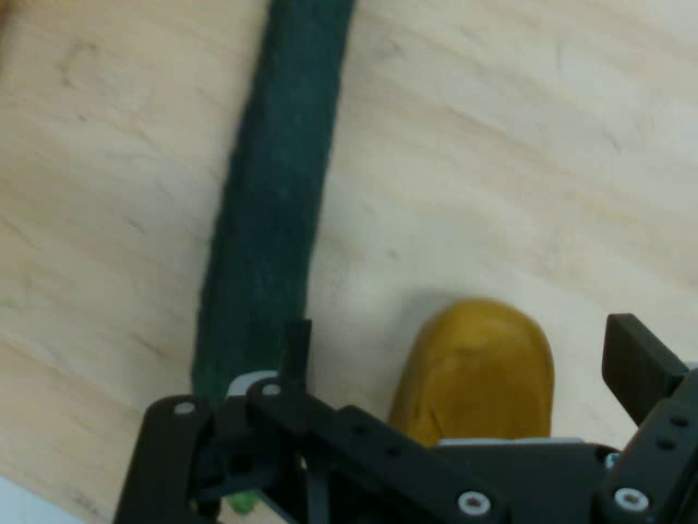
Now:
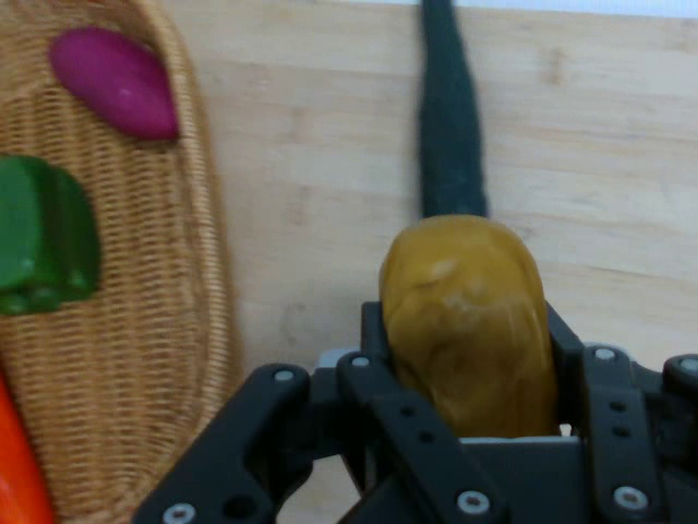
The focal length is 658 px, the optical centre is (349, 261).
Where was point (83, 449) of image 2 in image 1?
out of view
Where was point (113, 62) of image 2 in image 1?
out of view
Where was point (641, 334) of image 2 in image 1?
[474, 198]
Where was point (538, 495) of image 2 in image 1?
on the gripper
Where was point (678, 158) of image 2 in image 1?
[584, 20]
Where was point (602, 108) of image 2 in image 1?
out of view
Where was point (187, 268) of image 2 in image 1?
out of view
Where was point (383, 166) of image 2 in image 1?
out of view
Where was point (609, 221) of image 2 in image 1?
[486, 64]
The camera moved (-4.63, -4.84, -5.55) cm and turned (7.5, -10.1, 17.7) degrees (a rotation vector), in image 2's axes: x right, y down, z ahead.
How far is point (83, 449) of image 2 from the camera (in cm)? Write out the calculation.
In image 1: out of view, so can't triangulate
Depth by eye: about 36.7 cm
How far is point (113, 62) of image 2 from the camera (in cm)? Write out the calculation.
In image 1: out of view, so can't triangulate
Depth by eye: about 36.4 cm
